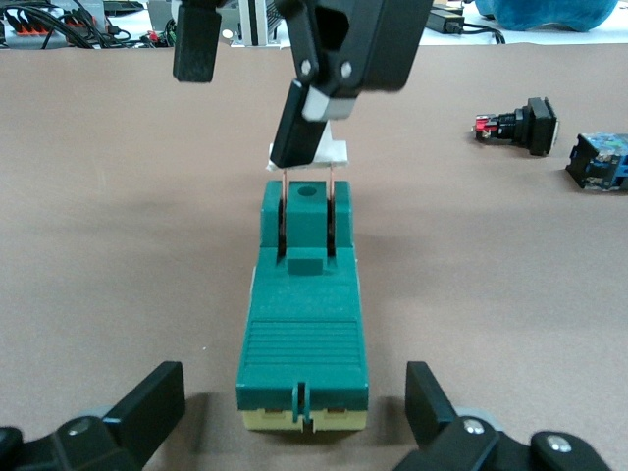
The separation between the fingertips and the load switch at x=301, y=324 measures 1.7 in.
